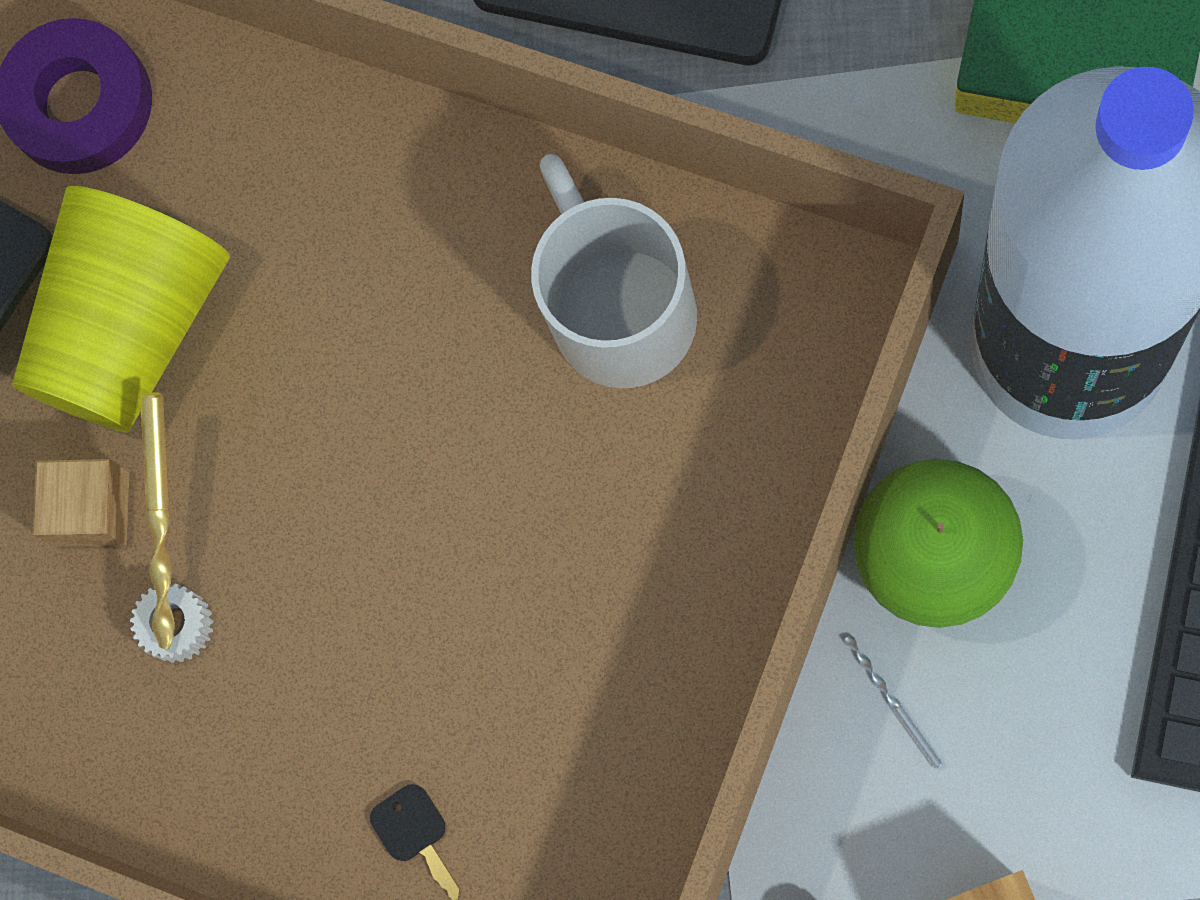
measured depth of the bottle seen at [1091, 252] - 34.2 inches
estimated 3D distance, the surface at [7, 594] to the key seen at [413, 831] - 8.6 inches
the key seen at [413, 831] depth estimate - 43.3 inches
the surface at [490, 194] observed depth - 45.6 inches
the cup seen at [112, 306] observed depth - 43.0 inches
spatial distance the bottle seen at [1091, 252] to the cup seen at [112, 306] - 17.4 inches
camera-to-surface at [302, 733] distance - 44.0 inches
camera-to-surface at [790, 347] distance - 44.5 inches
